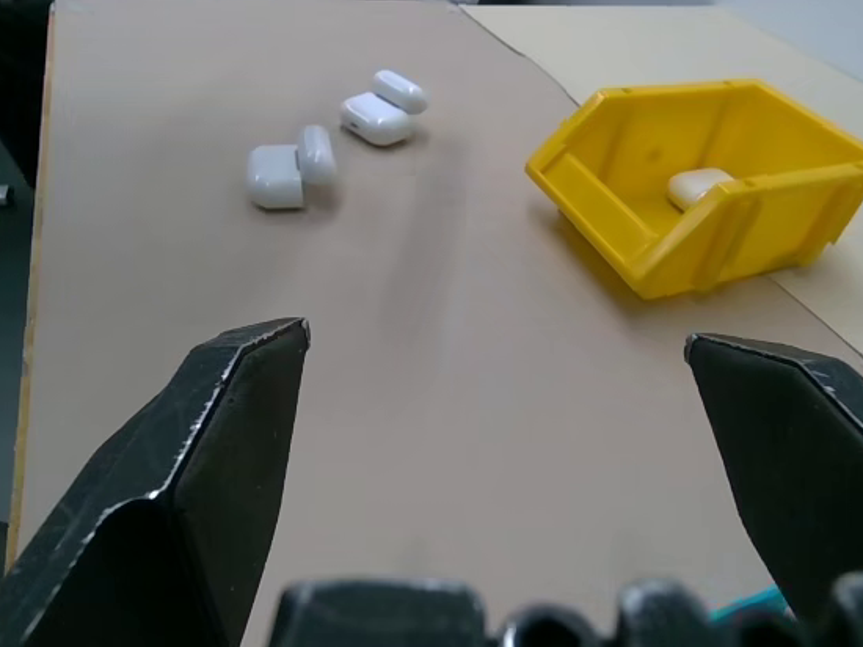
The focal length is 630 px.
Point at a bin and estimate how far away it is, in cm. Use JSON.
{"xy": [747, 214], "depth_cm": 31.0}
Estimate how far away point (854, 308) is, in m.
0.353
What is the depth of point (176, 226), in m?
0.328
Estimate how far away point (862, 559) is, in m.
0.064
